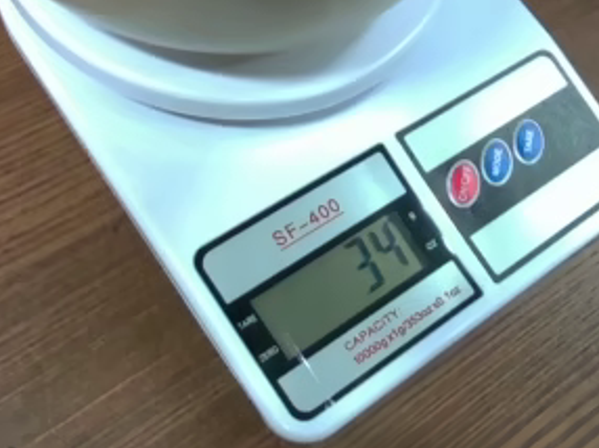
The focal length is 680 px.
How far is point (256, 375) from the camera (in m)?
0.184
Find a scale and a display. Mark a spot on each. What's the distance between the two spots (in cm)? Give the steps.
Scale: at (367, 176), depth ≈ 20.5 cm
Display: at (367, 264), depth ≈ 19.9 cm
Offset in the image plane ≈ 2.6 cm
Depth offset = 20.5 − 19.9 = 0.6 cm
Total distance = √(offset in the image plane² + depth offset²) = √(2.6² + 0.6²) = 2.7 cm
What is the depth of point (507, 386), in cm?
21.8
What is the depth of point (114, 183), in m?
0.191
